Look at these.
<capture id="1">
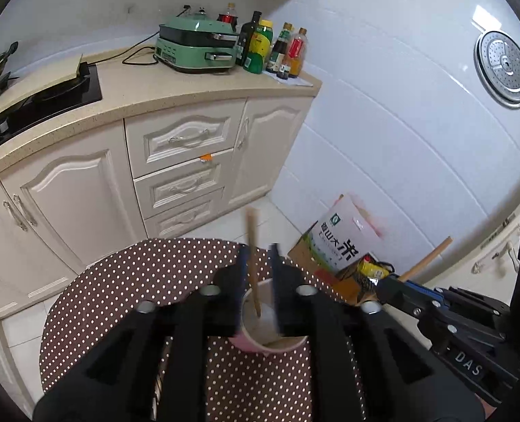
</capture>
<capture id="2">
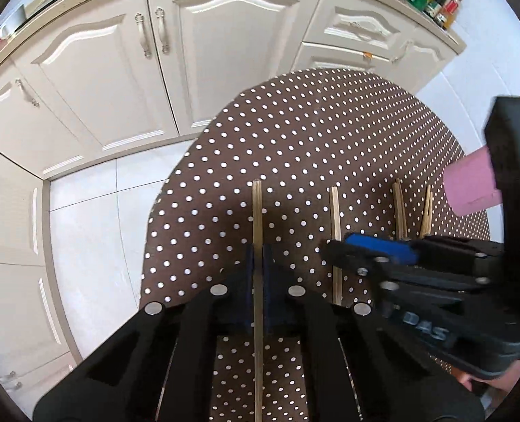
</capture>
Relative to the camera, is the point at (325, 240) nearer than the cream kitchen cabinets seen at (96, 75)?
yes
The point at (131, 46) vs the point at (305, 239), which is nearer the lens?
the point at (305, 239)
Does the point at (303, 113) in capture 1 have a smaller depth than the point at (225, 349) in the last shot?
no
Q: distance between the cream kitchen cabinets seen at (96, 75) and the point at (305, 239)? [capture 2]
~62.5 centimetres
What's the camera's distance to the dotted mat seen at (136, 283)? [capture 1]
~25.6 centimetres
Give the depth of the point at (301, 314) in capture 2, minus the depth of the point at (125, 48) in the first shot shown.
-49.3 centimetres
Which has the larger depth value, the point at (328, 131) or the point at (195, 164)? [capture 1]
the point at (328, 131)
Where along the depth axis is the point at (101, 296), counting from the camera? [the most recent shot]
~67.5 centimetres
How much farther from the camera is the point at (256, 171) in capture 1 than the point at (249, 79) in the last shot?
46.1 centimetres
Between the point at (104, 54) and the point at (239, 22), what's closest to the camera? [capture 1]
the point at (104, 54)
